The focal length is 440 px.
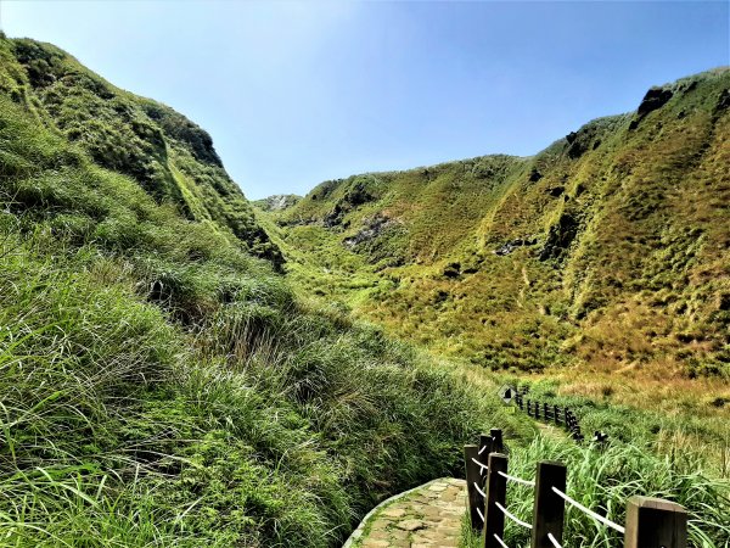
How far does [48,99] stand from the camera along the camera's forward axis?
52.3ft

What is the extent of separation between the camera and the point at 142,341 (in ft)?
14.6

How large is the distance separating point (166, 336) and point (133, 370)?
1.00 meters

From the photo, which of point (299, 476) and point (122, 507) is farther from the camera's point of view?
point (299, 476)

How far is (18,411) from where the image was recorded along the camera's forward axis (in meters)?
2.77

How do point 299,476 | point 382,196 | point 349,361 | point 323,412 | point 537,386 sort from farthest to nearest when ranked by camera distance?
point 382,196 > point 537,386 > point 349,361 > point 323,412 > point 299,476

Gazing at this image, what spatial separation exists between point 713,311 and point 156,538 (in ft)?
108

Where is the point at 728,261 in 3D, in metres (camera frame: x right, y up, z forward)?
(23.47, 0.83, 28.48)

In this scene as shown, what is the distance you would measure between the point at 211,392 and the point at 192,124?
93.9 ft

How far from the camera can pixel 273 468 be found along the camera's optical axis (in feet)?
14.7

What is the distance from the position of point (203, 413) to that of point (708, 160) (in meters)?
45.4

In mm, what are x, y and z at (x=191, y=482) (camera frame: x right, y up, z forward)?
(-1319, -1588, 3354)

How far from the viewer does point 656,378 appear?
24.5 m

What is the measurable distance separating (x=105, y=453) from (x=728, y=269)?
116ft

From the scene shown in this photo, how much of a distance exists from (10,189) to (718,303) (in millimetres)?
33911

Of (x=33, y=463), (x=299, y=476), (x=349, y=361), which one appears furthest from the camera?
(x=349, y=361)

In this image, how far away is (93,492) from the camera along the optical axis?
2.84m

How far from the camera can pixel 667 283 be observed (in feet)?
102

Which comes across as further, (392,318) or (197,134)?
(392,318)

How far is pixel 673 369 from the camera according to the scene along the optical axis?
2466 centimetres

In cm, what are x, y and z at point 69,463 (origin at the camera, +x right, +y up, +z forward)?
(-191, -122, 285)

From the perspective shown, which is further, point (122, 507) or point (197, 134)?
point (197, 134)

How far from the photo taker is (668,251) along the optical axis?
32.7 meters
